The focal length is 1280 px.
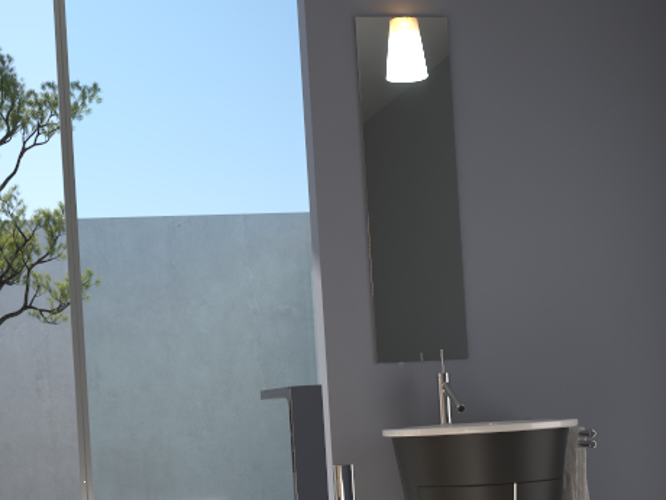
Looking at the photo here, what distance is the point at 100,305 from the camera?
14.9ft

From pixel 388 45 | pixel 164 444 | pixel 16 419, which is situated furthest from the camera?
pixel 16 419

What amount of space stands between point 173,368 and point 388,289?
84 centimetres

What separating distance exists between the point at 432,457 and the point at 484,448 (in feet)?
0.57

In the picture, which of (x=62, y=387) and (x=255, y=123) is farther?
(x=62, y=387)

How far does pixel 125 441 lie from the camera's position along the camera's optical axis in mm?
4506

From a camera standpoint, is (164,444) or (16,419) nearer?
(164,444)

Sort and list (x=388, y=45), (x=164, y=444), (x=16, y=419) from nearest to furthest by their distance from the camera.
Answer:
(x=164, y=444)
(x=388, y=45)
(x=16, y=419)

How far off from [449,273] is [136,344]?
46.5 inches

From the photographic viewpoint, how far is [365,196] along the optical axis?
187 inches

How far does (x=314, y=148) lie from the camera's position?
4.73 metres

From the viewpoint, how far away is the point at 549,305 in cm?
490

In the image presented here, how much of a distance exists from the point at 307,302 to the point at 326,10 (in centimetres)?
106

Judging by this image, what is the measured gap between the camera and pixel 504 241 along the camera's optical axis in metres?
4.88

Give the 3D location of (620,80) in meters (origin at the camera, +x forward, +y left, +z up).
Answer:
(5.10, -1.09, 0.63)

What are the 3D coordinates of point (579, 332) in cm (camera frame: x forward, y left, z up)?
(492, -93, -32)

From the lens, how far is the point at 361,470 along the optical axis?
4.61 meters

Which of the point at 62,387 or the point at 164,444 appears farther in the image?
the point at 62,387

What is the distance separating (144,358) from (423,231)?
1129 mm

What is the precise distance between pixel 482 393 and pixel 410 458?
0.70m

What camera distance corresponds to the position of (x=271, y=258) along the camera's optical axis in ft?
15.6

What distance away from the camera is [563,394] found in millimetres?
4870

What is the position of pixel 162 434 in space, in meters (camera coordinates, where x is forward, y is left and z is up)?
(4.54, 0.61, -0.66)
